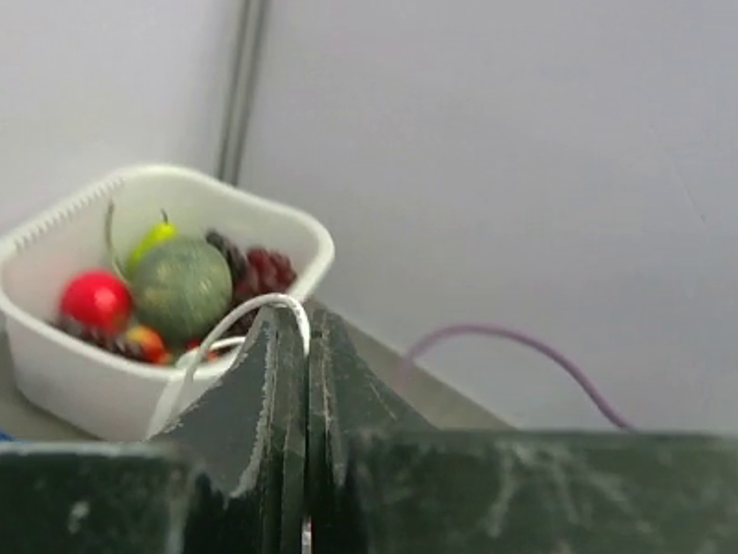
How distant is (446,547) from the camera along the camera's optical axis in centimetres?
3.2

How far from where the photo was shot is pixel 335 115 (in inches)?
36.42

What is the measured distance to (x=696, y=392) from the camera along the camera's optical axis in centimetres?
79.9

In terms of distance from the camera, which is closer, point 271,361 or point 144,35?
point 271,361

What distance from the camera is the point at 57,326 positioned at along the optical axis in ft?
2.544

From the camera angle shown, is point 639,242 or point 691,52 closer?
point 691,52

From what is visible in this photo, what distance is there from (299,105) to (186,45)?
0.543ft

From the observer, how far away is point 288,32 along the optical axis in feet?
3.016

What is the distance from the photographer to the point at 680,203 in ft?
2.421

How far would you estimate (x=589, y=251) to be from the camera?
806mm

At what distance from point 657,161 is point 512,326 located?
260 mm

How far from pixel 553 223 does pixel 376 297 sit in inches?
10.69

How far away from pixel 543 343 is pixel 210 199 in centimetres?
44.3

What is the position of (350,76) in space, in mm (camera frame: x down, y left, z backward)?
(-251, 23, -893)

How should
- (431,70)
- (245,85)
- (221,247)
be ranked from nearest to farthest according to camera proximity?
1. (431,70)
2. (221,247)
3. (245,85)

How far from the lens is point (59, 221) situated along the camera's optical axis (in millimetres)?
756

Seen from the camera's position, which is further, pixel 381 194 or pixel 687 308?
pixel 381 194

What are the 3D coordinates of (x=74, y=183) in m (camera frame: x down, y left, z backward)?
(-0.112, 0.350, -0.833)

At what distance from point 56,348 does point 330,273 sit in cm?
45.8

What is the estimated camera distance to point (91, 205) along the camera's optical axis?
0.800 meters

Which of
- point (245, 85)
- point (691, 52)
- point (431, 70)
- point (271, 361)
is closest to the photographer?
point (271, 361)

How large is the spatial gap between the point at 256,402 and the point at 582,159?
73.5 centimetres

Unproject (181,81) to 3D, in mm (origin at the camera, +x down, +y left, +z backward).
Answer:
(-251, 241, -901)
